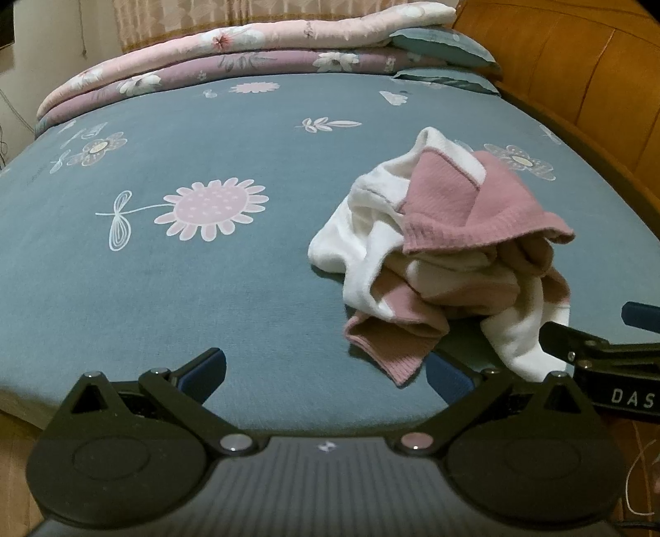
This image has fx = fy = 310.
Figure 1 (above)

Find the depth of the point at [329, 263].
That's 26.6 centimetres.
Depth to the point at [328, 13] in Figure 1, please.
I'd estimate 162.5 centimetres.
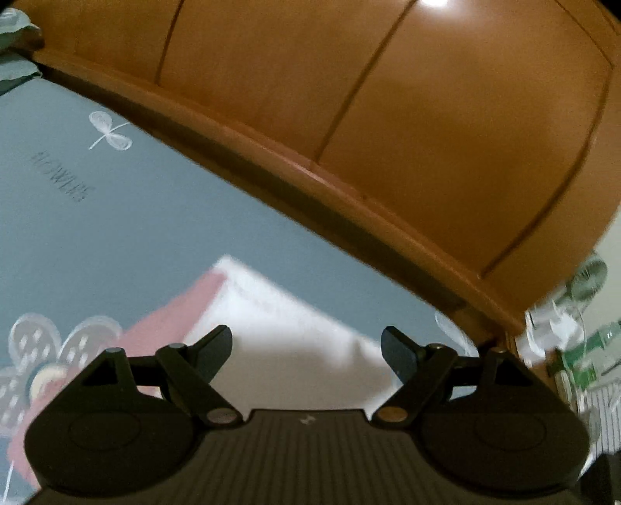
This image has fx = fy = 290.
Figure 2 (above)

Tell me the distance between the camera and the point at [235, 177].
Depth: 35.8 centimetres.
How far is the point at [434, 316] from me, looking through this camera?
I'd estimate 37.3 centimetres.
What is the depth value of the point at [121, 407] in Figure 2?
It's about 5.6 centimetres away.
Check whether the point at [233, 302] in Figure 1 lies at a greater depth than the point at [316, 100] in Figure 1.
Nope
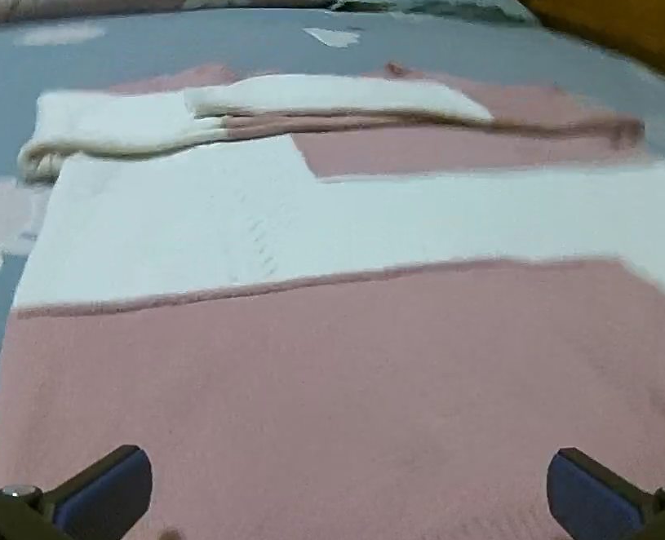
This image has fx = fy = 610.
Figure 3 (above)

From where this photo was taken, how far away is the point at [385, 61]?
It's 65.6 centimetres away.
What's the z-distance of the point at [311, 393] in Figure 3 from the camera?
The point at [311, 393] in Figure 3 sits about 20.2 centimetres away.
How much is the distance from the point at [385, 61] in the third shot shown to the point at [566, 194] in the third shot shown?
Around 36.2 centimetres.
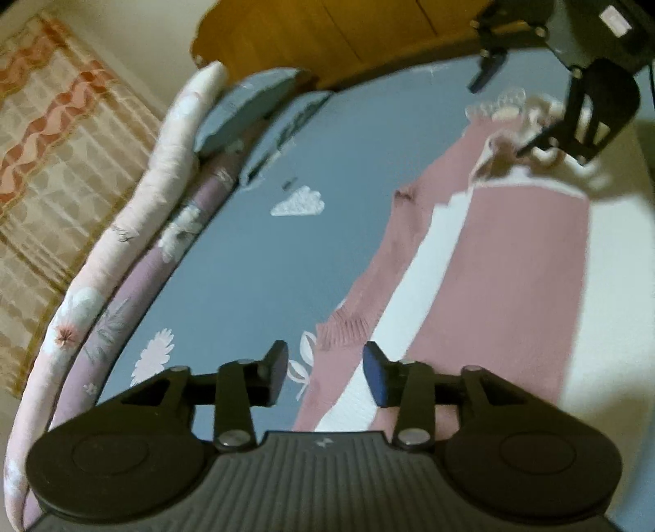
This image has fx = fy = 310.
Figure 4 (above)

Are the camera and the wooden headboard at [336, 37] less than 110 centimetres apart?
Yep
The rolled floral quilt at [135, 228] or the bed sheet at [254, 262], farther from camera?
The rolled floral quilt is the more distant one.
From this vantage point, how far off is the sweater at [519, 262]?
Around 19.2 centimetres.
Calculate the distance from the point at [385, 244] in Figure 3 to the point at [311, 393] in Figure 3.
It's about 10.8 centimetres.
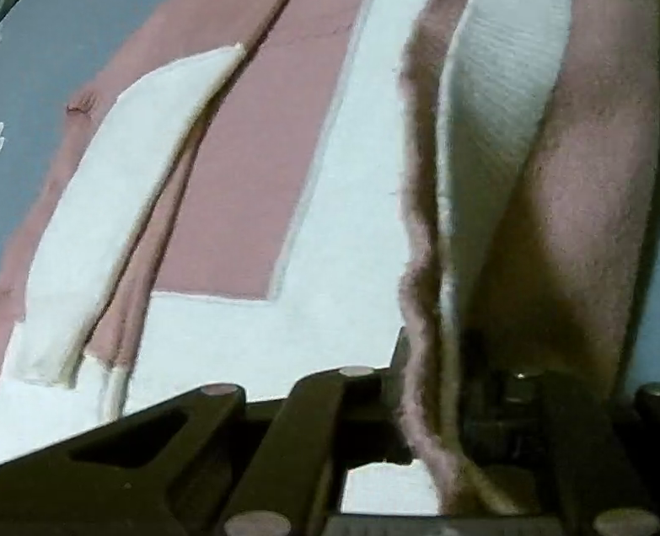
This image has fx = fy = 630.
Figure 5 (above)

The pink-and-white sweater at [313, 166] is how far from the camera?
Looks like 28.3 centimetres.
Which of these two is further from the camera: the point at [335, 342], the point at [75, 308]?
The point at [75, 308] sits farther back.
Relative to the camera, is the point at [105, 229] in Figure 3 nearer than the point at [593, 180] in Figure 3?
Yep
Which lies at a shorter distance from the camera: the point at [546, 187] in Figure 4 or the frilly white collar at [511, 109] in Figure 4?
It looks like the point at [546, 187] in Figure 4 is nearer.
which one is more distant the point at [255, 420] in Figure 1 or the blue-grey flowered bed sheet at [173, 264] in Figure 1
Looks like the blue-grey flowered bed sheet at [173, 264] in Figure 1.
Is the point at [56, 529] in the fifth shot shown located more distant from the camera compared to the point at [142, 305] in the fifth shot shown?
Nope
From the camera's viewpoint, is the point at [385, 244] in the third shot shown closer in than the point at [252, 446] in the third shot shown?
Nope
